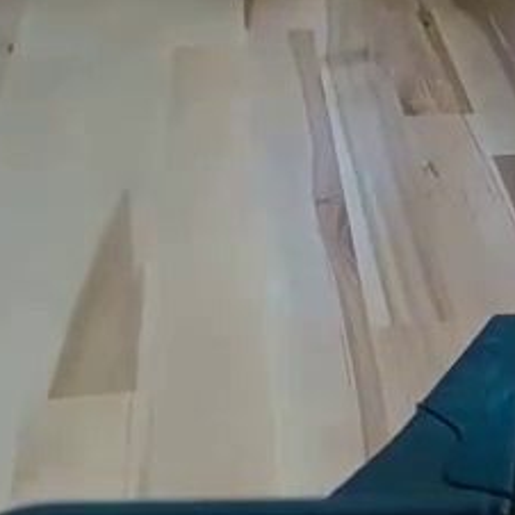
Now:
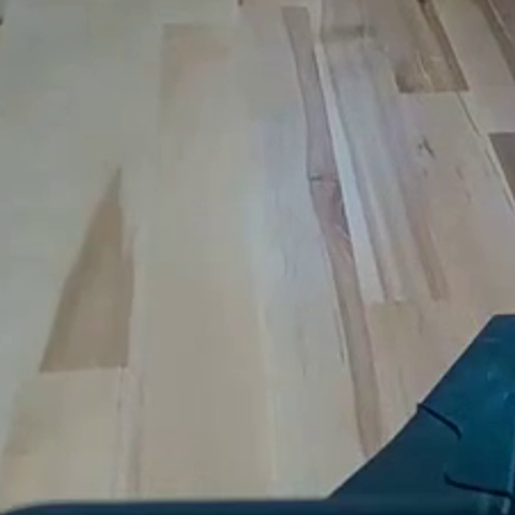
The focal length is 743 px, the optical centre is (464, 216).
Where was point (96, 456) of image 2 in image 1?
[105, 482]
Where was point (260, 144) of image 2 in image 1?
[267, 168]
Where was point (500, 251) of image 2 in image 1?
[505, 273]
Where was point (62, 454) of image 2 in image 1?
[71, 480]
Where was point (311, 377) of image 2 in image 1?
[317, 401]
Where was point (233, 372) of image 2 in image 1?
[241, 396]
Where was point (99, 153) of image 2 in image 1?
[108, 178]
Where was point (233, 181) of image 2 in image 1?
[240, 205]
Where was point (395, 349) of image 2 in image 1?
[401, 373]
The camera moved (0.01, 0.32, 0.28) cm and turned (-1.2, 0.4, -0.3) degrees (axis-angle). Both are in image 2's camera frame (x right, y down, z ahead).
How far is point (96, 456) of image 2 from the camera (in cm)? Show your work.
In image 1: (105, 482)
Lens distortion: small
With the camera's turn undone = (105, 482) rotated by (1.2, -0.4, 0.3) degrees = (100, 464)
Disparity in y = 464 - 456 = 8 px, too small to triangulate
Estimated depth ~ 25.7 cm
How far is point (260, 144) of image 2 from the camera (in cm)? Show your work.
In image 1: (267, 168)
Lens distortion: small
With the camera's turn undone = (267, 168) rotated by (1.2, -0.4, 0.3) degrees = (261, 151)
Disparity in y = 151 - 144 = 7 px, too small to triangulate
Estimated depth ~ 38.8 cm
